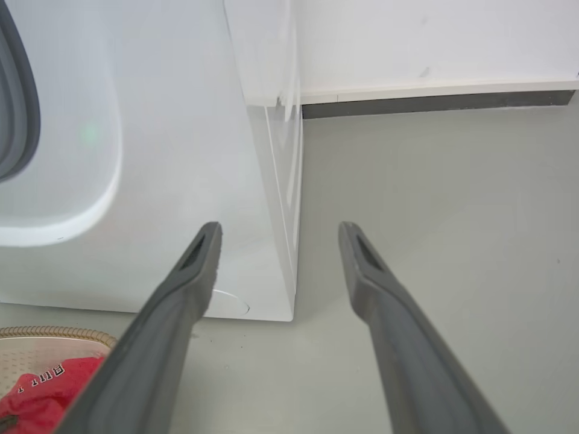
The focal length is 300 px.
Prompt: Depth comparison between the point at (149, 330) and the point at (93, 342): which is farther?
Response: the point at (93, 342)

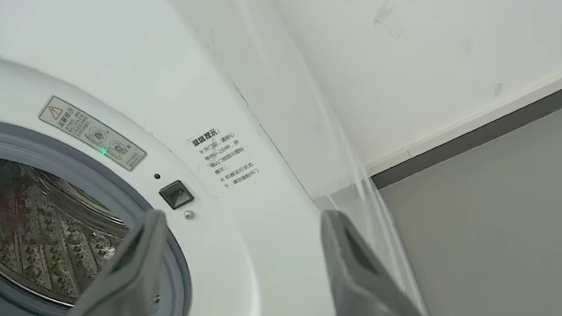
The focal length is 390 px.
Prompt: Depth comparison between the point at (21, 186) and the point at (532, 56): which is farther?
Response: the point at (532, 56)

